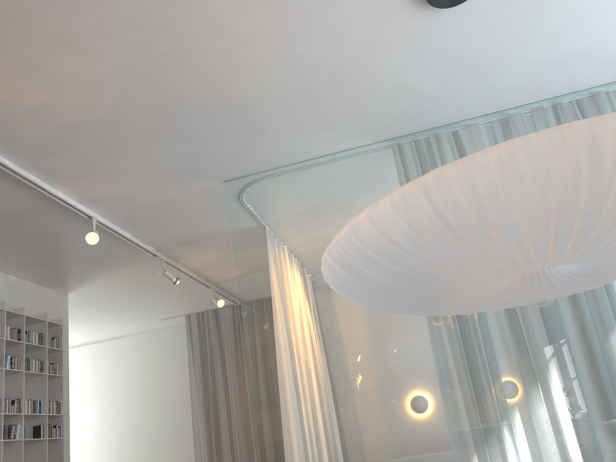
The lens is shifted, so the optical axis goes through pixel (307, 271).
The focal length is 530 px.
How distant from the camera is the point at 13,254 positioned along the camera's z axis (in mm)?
4168

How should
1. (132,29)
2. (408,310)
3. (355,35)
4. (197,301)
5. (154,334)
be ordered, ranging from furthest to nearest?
(154,334) > (197,301) > (355,35) > (132,29) > (408,310)

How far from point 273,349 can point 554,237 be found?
6.70ft

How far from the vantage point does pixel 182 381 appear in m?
6.76

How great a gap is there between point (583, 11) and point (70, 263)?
4.03m

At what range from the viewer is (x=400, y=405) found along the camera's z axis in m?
2.92

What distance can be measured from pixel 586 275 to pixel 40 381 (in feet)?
13.7

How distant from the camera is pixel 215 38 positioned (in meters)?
2.34

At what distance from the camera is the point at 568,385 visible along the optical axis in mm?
2753

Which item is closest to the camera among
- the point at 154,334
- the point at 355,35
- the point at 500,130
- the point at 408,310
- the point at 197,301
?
the point at 408,310

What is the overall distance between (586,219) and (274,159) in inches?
91.4

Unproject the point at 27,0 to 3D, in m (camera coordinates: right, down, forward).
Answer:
(-1.06, -1.02, 2.01)

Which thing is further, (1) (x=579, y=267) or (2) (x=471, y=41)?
(2) (x=471, y=41)

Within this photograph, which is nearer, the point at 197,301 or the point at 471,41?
the point at 471,41

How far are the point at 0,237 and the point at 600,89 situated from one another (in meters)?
4.10

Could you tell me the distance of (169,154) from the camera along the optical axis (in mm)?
3159

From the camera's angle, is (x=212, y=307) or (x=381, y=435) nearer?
(x=381, y=435)

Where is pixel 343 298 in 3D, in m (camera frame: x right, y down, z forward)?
(0.21, 0.16, 3.15)

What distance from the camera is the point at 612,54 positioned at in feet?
9.44

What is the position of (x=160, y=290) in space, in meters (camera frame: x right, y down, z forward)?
(-1.54, 0.20, 5.56)

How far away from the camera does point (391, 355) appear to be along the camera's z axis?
9.84 ft

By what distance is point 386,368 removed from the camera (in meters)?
2.99

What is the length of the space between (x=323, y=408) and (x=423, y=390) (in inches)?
22.2
